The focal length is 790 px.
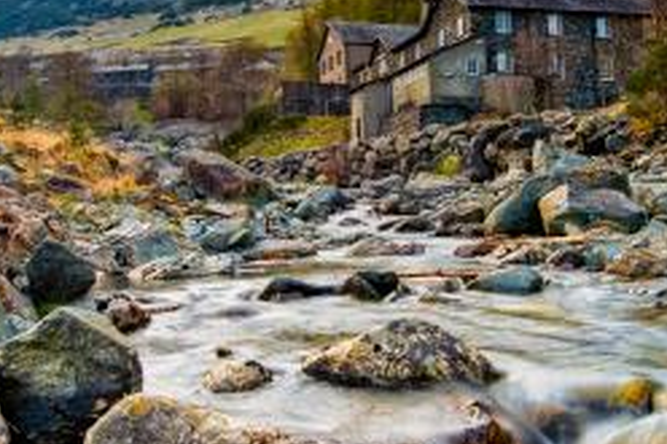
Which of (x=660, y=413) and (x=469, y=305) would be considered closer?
(x=660, y=413)

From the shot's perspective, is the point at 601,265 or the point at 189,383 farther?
the point at 601,265

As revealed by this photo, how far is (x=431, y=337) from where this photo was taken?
7502mm

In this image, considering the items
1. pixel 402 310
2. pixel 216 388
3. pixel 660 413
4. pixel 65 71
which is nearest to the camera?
pixel 660 413

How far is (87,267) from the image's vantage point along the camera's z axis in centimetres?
1155

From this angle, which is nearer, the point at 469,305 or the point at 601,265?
the point at 469,305

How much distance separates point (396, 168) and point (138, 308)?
26873 millimetres

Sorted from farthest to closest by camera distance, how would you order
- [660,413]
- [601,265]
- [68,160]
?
[68,160] > [601,265] > [660,413]

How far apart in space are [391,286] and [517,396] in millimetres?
5352

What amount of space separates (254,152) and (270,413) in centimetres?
4872

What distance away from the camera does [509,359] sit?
8.15m

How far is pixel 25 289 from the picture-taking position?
37.3 feet

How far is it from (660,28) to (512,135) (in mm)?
17392

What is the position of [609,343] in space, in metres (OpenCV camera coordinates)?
(3.05, 1.32, 8.63)

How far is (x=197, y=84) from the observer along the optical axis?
69799 millimetres

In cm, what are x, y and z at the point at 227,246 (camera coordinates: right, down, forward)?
(-231, 50, 1777)

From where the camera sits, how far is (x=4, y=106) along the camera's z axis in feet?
78.1

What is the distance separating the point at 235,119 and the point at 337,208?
134 ft

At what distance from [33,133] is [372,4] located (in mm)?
52128

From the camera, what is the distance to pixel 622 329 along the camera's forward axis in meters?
9.20

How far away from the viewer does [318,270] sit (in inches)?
587

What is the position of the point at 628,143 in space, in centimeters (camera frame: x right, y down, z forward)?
(997, -265, 2605)

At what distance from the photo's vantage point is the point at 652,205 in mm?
17187
